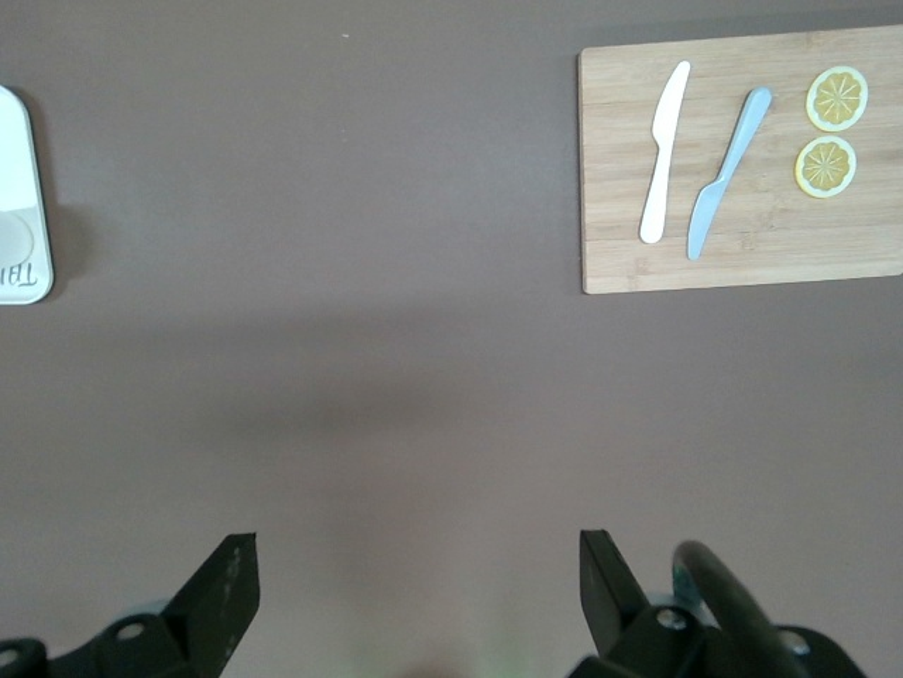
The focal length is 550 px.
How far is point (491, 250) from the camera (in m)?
0.570
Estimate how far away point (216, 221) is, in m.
0.568
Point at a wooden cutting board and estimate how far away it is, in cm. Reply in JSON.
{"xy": [772, 233], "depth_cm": 55.6}
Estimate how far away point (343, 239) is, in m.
0.570
